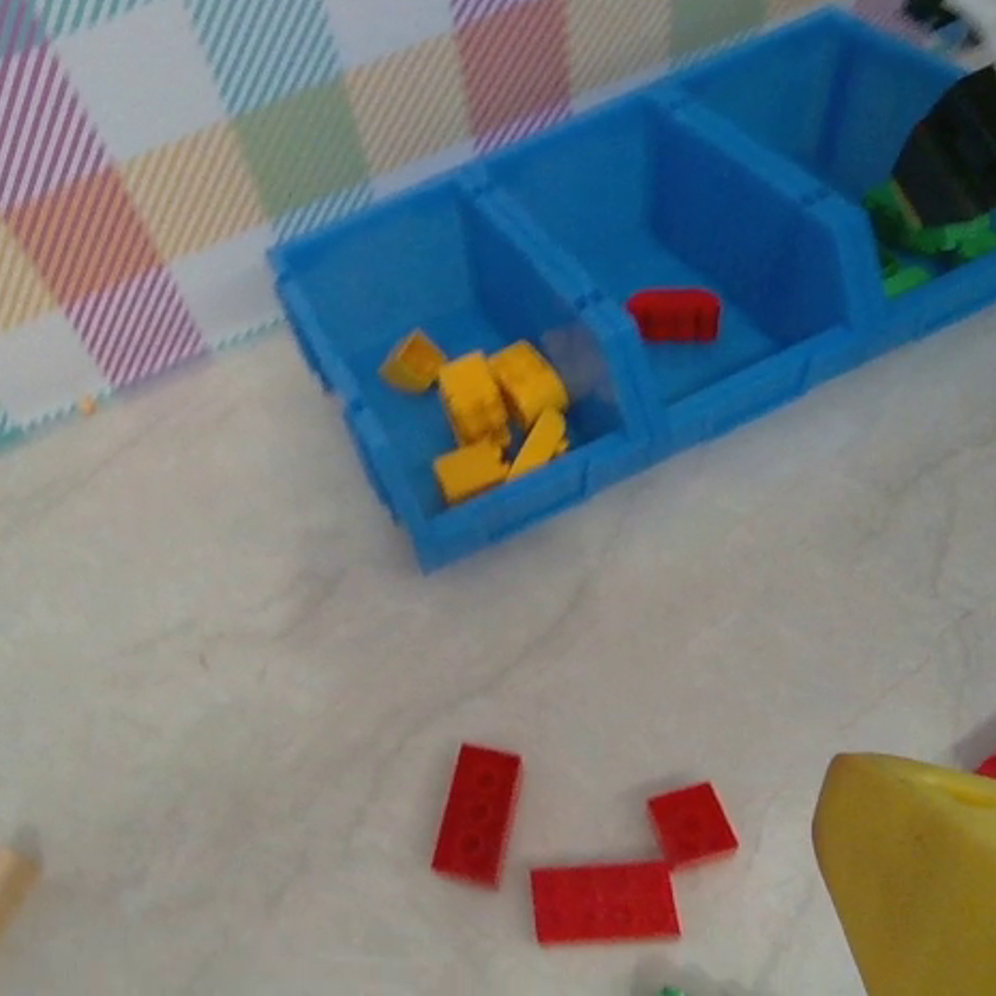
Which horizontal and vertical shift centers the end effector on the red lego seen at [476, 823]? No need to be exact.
About 44 mm right and 258 mm down.
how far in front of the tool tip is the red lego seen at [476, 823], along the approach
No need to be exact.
About 229 mm.
